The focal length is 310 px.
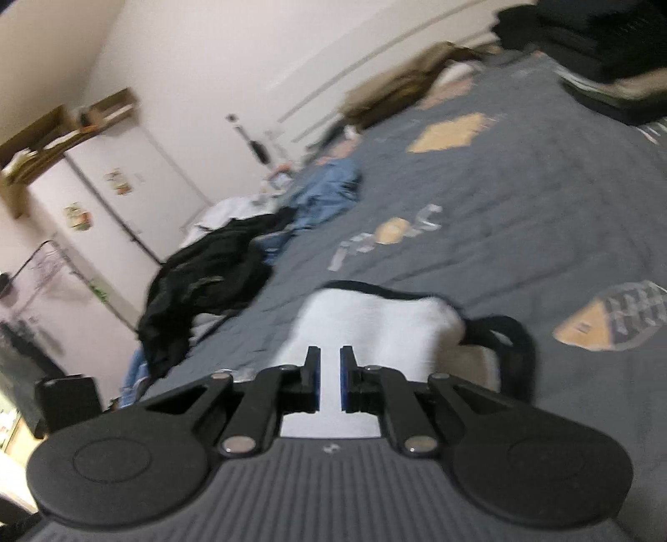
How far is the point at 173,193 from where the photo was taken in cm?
229.8

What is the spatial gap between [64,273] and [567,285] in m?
2.765

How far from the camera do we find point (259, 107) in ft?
5.870

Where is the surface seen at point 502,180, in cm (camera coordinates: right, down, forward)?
(25.6, -14.7, 39.3)

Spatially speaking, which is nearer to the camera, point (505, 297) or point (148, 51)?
point (505, 297)

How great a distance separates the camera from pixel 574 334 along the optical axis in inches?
7.31

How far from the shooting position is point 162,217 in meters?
2.184

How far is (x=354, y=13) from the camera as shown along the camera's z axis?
1.194 metres

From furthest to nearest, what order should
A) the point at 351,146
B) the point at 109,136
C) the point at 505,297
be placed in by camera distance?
the point at 109,136 > the point at 351,146 > the point at 505,297

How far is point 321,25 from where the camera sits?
4.246 feet

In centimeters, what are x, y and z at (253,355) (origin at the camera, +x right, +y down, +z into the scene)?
(-12.7, 12.5, 49.3)

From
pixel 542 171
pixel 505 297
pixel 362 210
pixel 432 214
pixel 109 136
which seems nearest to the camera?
pixel 505 297

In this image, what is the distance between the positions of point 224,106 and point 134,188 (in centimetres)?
95.2

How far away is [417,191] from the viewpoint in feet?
1.806

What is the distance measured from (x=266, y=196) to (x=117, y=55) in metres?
2.079

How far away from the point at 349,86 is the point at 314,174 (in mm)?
721

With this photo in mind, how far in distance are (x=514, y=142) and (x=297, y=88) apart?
60.07 inches

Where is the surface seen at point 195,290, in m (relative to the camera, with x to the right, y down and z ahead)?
(-0.318, 0.025, 0.685)

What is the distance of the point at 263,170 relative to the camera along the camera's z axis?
2145 millimetres

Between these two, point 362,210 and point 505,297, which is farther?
point 362,210

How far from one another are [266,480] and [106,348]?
105.63 inches

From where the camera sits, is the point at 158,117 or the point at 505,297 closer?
the point at 505,297

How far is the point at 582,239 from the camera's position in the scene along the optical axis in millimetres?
231
